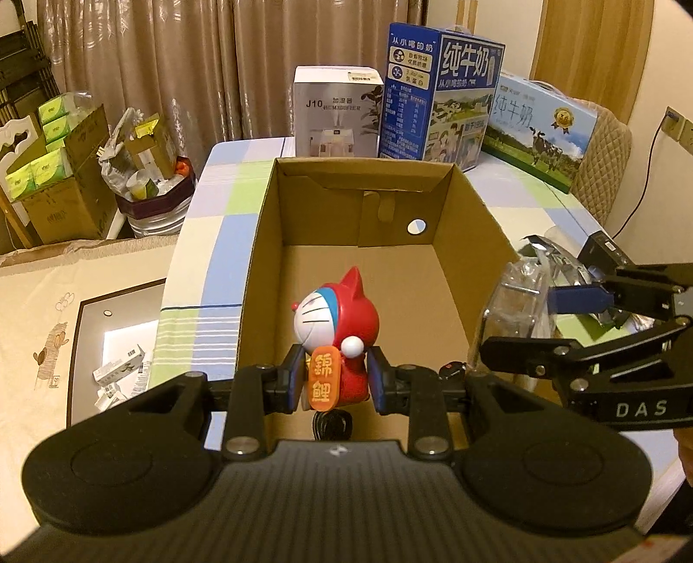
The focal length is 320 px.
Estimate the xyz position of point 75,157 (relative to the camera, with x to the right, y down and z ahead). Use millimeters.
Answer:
(-807, -356, 698)

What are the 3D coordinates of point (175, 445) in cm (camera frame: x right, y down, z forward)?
(-3.4, 3.6, 5.5)

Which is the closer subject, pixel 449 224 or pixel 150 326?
pixel 449 224

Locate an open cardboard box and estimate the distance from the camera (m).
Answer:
(477, 208), 0.304 m

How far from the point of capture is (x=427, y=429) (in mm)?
66

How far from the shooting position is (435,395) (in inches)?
3.28

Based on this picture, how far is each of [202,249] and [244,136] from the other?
4.104 ft

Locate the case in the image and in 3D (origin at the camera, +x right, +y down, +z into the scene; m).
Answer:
(516, 303), at (0.091, 0.015, 0.147)

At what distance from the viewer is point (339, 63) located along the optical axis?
4.103 feet

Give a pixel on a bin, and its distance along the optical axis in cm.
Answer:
(152, 191), 90.0 cm

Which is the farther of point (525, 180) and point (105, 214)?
point (105, 214)

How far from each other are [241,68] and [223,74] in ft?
0.288

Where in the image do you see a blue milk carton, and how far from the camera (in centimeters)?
(442,95), 40.8 centimeters

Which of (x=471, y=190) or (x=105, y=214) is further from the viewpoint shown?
(x=105, y=214)

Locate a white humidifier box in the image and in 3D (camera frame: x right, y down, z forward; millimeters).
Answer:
(336, 113), at (-3, -243, 448)

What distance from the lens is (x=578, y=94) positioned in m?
0.617

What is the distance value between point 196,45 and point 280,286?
139.9 centimetres

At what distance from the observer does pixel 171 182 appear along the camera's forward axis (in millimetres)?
945

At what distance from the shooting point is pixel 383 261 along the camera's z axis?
0.413 metres

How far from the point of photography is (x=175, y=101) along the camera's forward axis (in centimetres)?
124.4

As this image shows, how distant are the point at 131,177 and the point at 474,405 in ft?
3.625

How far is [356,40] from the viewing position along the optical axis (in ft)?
3.794
